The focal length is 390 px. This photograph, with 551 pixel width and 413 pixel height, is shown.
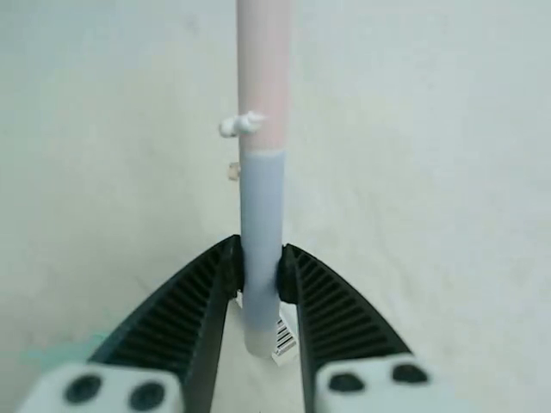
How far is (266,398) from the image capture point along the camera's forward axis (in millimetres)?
200

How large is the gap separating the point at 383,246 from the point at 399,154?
0.174ft

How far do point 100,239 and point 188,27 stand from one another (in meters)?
0.150

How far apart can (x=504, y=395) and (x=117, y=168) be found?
24.5 centimetres

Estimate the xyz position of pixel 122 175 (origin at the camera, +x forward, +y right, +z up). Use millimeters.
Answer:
(243, -101, 20)

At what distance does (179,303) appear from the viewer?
0.333 ft

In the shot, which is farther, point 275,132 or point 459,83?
point 459,83

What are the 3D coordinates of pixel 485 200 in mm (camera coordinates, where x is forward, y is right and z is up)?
(205, 106, 4)

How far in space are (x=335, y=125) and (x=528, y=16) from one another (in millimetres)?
130

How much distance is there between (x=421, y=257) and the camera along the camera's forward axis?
20.4 cm

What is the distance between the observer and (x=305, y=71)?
239 mm

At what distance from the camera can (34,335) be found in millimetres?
227

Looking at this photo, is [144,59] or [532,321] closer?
[532,321]

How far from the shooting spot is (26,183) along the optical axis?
0.832 ft

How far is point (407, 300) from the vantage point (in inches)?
7.89

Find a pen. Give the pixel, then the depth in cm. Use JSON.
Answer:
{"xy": [263, 85], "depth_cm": 10.7}

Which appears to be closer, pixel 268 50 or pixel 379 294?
pixel 268 50

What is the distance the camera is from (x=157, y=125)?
0.248 metres
